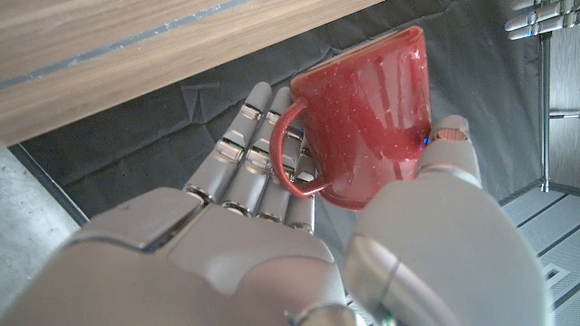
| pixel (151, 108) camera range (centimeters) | 50 |
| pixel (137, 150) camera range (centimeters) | 52 |
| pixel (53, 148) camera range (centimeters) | 48 |
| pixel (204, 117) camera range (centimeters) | 53 |
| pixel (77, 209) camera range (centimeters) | 53 |
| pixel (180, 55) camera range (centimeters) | 35 |
